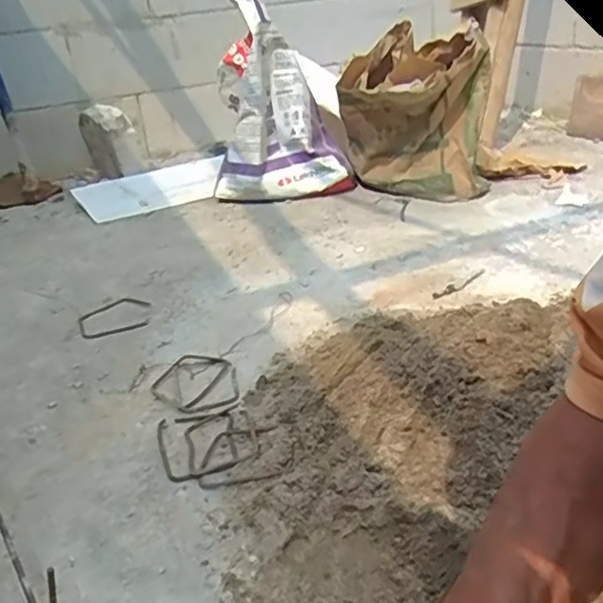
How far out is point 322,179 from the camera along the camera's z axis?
1436 millimetres

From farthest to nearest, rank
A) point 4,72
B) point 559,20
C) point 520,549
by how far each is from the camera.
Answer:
point 559,20, point 4,72, point 520,549

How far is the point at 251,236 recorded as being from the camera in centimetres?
126.5

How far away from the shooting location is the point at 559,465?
333mm

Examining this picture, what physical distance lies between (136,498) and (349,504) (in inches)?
8.55

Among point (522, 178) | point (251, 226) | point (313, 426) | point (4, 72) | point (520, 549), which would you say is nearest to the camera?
point (520, 549)

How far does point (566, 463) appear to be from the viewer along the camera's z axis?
0.332 meters

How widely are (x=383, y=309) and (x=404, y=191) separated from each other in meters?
0.538

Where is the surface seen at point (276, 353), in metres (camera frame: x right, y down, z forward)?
(-0.034, 0.070, 0.838)

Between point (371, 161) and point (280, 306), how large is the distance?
1.991ft

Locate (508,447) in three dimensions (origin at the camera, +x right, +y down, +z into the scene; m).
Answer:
(0.181, 0.128, 0.543)

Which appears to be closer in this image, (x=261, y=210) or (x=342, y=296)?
(x=342, y=296)

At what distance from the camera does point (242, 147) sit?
143.2 centimetres

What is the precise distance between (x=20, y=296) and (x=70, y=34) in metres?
1.096

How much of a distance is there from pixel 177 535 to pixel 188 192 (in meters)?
1.163

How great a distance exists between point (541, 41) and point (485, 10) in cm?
57.8

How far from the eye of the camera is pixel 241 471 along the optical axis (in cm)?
62.7

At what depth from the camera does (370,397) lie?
2.137 ft

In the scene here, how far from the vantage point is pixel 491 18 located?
4.895ft

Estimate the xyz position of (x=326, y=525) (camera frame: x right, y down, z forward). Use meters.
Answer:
(0.022, 0.199, 0.549)

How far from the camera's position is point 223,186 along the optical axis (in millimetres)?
1474

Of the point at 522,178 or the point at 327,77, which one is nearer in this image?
the point at 522,178

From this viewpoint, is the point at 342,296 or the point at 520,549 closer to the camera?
the point at 520,549
